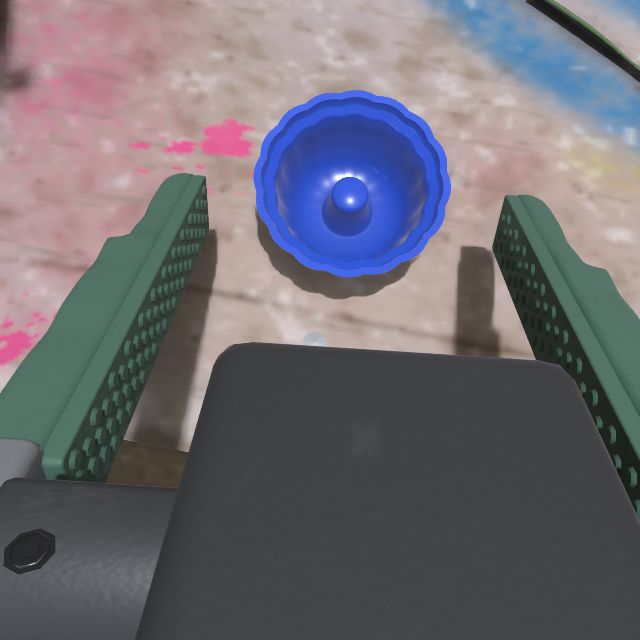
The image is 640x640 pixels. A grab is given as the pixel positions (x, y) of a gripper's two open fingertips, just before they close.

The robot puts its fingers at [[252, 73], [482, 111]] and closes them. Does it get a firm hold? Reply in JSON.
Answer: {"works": false, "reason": "slips"}

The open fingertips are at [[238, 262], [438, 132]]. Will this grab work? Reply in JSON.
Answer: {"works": true}

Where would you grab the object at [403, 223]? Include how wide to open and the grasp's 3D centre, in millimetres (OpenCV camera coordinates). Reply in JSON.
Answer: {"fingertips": [[229, 187], [467, 225]], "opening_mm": 81, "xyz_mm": [9, -38, 199]}

